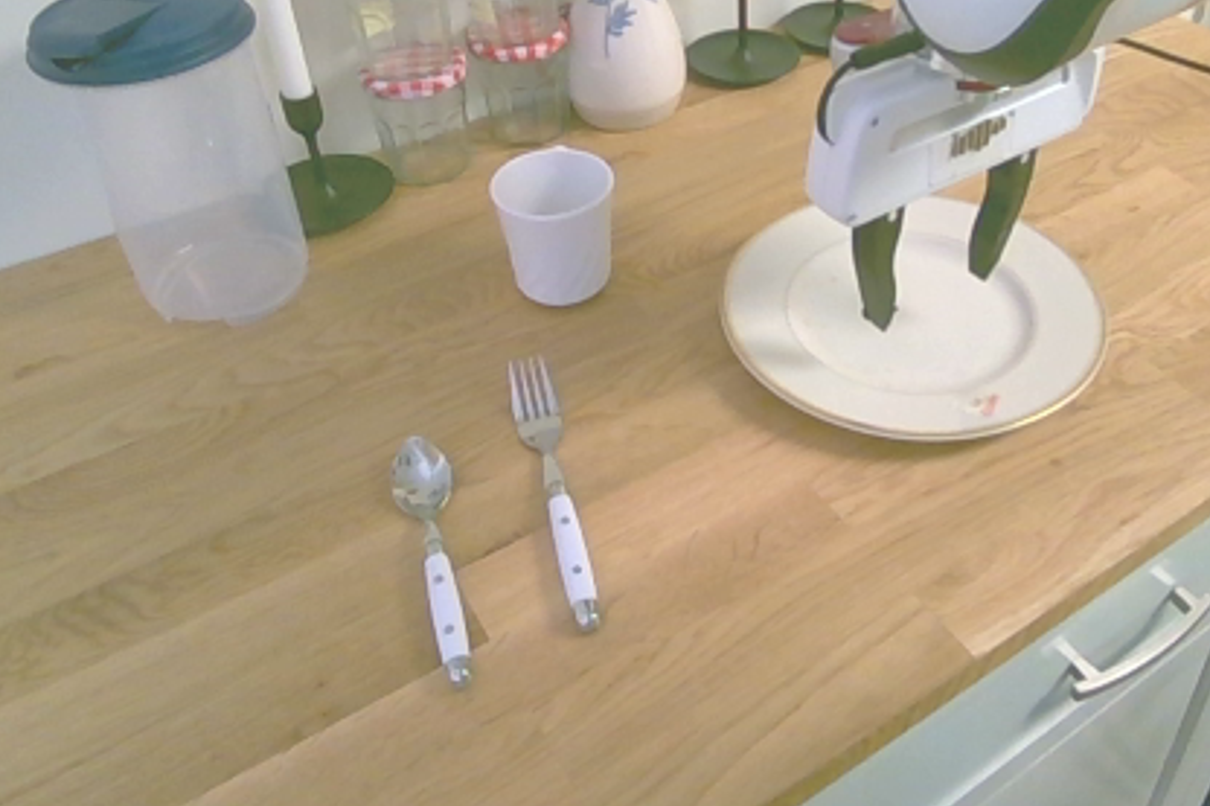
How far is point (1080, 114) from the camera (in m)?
0.68
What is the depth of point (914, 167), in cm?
61.7
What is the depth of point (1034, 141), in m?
0.67
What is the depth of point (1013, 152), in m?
0.66
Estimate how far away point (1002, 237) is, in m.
0.71
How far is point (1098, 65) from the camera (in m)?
0.66
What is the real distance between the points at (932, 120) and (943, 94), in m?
0.02
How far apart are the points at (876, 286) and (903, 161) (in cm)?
9.5
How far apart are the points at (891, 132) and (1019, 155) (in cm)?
12.2
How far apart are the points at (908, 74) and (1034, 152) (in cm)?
13.5
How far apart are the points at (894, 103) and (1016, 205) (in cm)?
16.2
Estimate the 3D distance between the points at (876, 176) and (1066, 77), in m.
0.14
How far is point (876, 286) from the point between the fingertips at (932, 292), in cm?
6.1
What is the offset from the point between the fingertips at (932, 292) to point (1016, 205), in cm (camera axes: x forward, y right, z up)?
-1.4, 4.9, 5.4
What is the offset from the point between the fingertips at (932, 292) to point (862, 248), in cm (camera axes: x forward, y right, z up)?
-5.2, -5.0, 2.7
